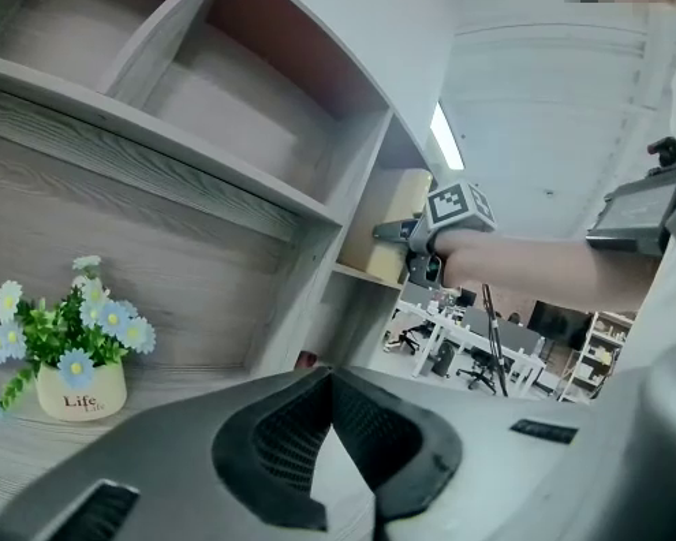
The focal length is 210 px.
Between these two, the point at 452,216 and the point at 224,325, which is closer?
the point at 452,216

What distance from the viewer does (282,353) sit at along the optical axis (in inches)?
12.91

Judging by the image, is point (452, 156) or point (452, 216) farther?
point (452, 156)

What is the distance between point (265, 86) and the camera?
25.2 cm

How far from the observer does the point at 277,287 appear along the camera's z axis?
0.371 meters

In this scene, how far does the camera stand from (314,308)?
12.18 inches

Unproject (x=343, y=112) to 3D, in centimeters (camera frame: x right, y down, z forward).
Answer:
(1.1, -29.9, 32.9)

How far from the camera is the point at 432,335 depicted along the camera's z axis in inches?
91.58

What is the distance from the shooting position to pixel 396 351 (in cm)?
298.6

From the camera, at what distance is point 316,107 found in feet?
1.059

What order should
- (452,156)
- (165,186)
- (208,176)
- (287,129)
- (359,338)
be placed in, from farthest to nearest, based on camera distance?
(452,156), (359,338), (287,129), (208,176), (165,186)

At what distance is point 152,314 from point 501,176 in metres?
3.489

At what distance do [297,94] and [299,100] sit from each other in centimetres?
1.1

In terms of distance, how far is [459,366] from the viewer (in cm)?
316.1

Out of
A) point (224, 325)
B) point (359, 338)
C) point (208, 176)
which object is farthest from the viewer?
point (359, 338)

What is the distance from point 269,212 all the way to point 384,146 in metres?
0.283

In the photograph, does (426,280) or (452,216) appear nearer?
(452,216)

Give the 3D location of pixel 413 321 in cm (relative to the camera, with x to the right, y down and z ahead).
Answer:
(125.9, 86.9, 332.4)

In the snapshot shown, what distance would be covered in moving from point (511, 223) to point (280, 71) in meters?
4.623

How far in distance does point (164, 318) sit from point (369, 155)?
0.414m

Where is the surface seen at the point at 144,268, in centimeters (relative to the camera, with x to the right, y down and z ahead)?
(-27.6, 0.1, 22.9)

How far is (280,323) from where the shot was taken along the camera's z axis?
34.6 centimetres
